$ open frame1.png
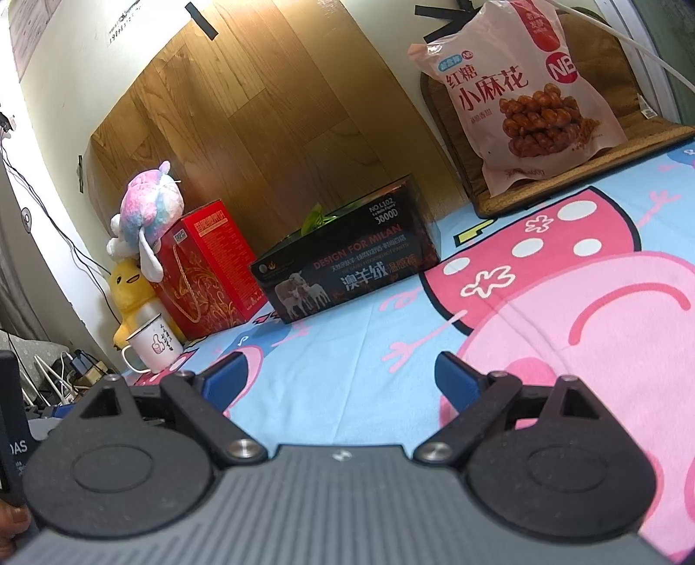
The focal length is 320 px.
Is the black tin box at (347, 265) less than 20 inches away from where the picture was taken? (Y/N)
Y.
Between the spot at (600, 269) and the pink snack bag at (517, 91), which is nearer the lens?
The spot at (600, 269).
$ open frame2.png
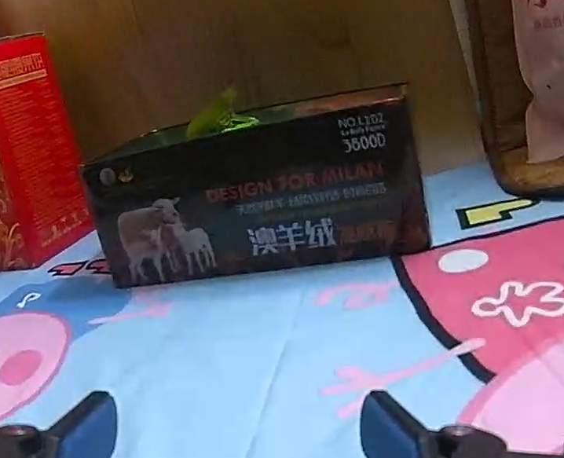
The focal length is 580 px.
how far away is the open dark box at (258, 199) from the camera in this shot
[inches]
Approximately 12.8 inches.
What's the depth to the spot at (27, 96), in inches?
Approximately 18.3 inches.
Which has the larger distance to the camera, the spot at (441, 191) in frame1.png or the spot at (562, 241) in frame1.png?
The spot at (441, 191) in frame1.png.
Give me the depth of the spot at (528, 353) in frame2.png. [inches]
Approximately 8.0 inches.
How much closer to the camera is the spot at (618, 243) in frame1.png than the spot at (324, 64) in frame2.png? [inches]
12.8 inches.
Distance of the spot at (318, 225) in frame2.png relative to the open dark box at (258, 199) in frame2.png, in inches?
Approximately 1.4 inches.
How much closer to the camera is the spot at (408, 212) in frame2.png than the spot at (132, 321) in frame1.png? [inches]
9.6 inches.
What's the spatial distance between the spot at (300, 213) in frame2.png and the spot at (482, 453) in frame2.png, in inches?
Approximately 9.5 inches.
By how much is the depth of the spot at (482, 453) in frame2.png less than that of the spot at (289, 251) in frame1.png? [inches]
10.1 inches.
